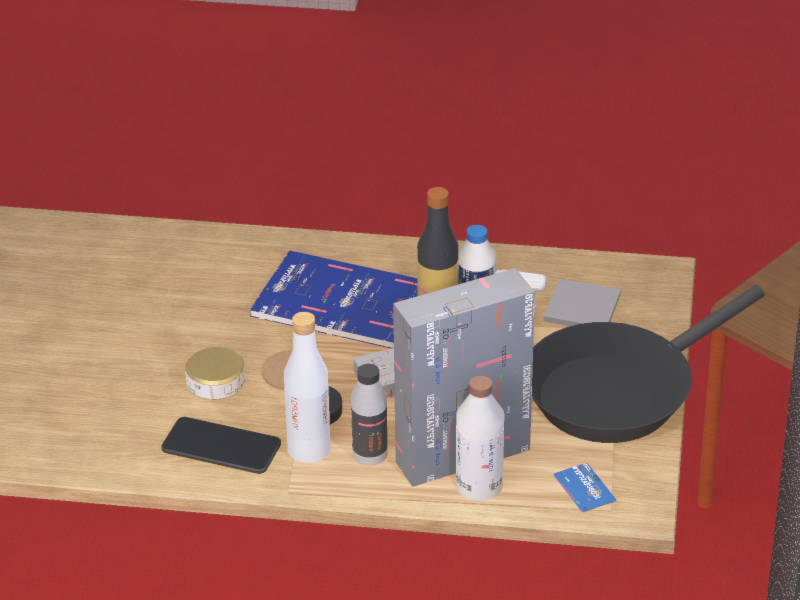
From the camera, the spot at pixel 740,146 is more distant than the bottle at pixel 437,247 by 2.09 m.
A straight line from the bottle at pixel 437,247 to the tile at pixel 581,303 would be 0.26 m long.
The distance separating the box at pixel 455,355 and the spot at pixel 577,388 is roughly 0.33 m.
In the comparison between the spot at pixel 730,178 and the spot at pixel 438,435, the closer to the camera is the spot at pixel 438,435.
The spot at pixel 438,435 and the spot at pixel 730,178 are 2.36 m apart.
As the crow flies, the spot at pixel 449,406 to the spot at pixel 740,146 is 2.48 m.
